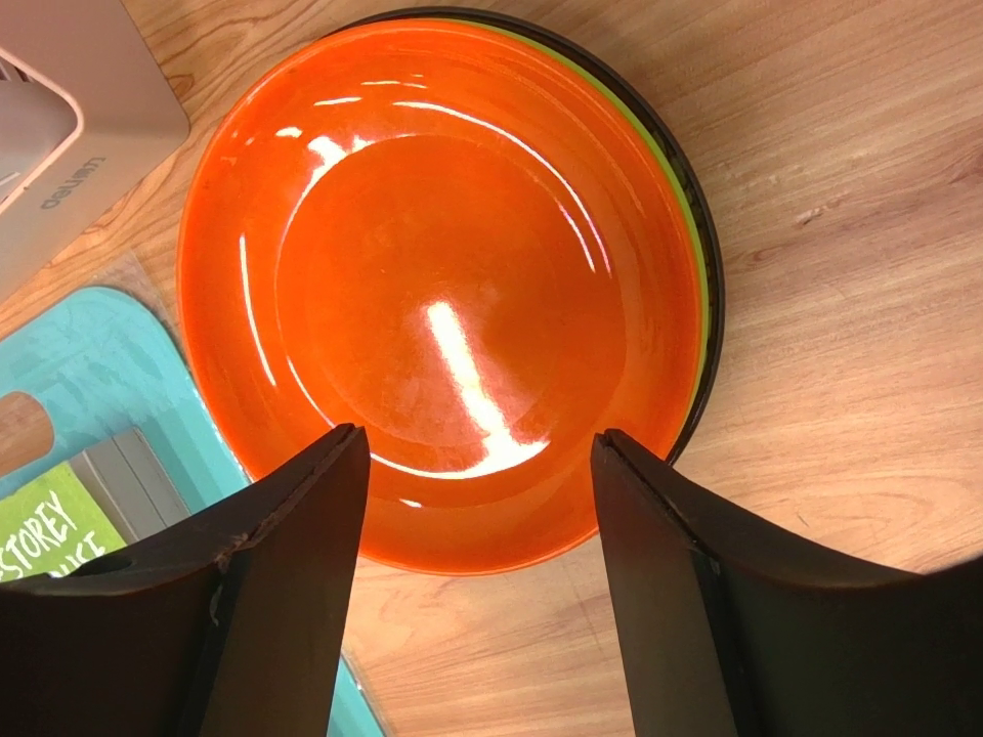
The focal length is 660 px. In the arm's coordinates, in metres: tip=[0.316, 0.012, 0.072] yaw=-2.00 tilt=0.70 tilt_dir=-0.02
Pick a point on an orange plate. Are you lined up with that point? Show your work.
Orange plate: pixel (444, 276)
Going straight down, the gripper lands at: (528, 385)
Error right in the picture ~ -0.024 m
Error up in the picture ~ 0.032 m
Picture right, in the arm's axes = (cos(yaw), sin(yaw)) = (cos(-2.00), sin(-2.00)) = (-0.416, -0.909)
Picture up, in the arm's axes = (-sin(yaw), cos(yaw)) = (0.909, -0.416)
Move = error right * picture right + error up * picture up = -0.024 * (-0.416, -0.909) + 0.032 * (0.909, -0.416) = (0.039, 0.009) m
Goal = tip + move = (0.316, 0.012) + (0.039, 0.009) = (0.355, 0.021) m
Length of the move = sqrt(0.039**2 + 0.009**2) = 0.040 m
Lined up (within 0.02 m)? 0.040 >= 0.02, so no
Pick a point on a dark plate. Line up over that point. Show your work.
Dark plate: pixel (716, 306)
Going straight down, the gripper lands at: (528, 385)
Error right in the picture ~ 0.051 m
Error up in the picture ~ 0.026 m
Picture right, in the arm's axes = (cos(yaw), sin(yaw)) = (cos(-2.00), sin(-2.00)) = (-0.416, -0.909)
Picture up, in the arm's axes = (-sin(yaw), cos(yaw)) = (0.909, -0.416)
Move = error right * picture right + error up * picture up = 0.051 * (-0.416, -0.909) + 0.026 * (0.909, -0.416) = (0.002, -0.057) m
Goal = tip + move = (0.316, 0.012) + (0.002, -0.057) = (0.318, -0.045) m
Length of the move = sqrt(0.002**2 + (-0.057)**2) = 0.057 m
Lined up before moving (within 0.02 m)? 0.057 >= 0.02, so no
